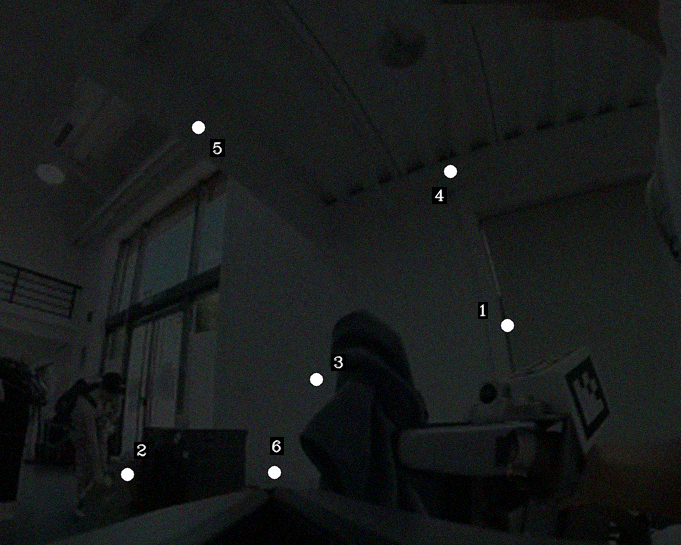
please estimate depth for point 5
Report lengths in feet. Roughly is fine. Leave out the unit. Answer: 5
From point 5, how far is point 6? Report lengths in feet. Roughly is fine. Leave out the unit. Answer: 8
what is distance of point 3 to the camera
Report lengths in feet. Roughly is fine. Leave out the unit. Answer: 8
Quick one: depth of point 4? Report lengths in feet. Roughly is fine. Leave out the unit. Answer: 8
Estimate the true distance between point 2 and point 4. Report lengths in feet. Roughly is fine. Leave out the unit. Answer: 12
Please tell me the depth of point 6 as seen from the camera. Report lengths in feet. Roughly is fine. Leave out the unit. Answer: 7
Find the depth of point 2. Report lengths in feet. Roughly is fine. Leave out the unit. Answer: 7
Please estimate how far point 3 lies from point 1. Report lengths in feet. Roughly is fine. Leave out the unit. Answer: 5
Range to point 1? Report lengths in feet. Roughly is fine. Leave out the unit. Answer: 7
